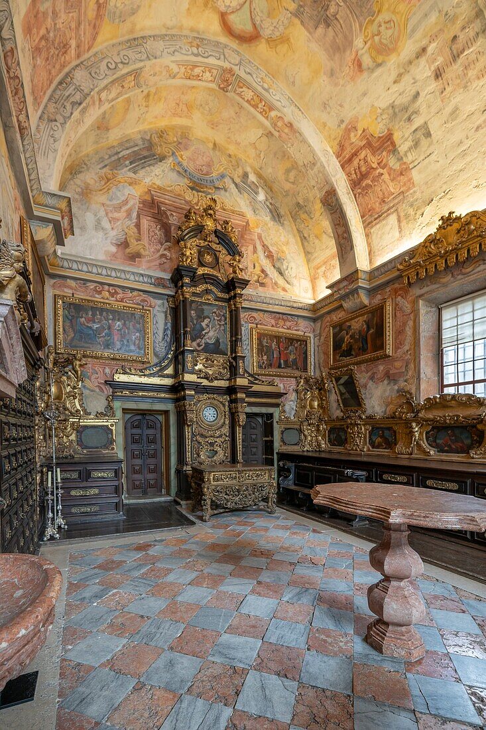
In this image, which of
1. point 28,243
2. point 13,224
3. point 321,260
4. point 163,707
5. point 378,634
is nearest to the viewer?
point 163,707

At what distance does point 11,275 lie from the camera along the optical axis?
2.10 meters

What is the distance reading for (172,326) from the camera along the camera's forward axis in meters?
9.67

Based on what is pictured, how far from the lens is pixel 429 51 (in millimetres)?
6996

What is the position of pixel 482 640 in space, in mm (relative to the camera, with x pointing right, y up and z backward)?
(2044, -2353, -3086)

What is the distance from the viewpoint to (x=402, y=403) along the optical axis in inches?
323

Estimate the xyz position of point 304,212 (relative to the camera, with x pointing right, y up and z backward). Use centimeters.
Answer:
(192, 473, -1123)

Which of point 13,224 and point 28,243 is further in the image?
point 28,243

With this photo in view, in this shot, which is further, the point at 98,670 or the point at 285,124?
the point at 285,124

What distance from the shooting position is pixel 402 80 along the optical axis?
24.9ft

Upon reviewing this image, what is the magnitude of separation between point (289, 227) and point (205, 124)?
12.4 ft

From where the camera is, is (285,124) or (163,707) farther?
(285,124)

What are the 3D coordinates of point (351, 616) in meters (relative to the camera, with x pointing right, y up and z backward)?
(1.04, -2.42, -3.47)

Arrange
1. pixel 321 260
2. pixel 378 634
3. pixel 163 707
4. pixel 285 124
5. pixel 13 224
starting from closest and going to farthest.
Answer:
pixel 163 707, pixel 378 634, pixel 13 224, pixel 285 124, pixel 321 260

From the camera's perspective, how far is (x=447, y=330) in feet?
26.0

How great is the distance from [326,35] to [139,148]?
5.12 m

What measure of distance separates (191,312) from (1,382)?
7.54m

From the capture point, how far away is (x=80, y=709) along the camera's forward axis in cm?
235

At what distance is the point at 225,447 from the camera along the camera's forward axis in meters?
9.48

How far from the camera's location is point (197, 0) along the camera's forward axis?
24.4ft

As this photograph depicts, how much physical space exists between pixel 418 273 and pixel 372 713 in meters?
7.64

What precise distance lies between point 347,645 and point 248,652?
83cm

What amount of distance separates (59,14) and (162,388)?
702cm
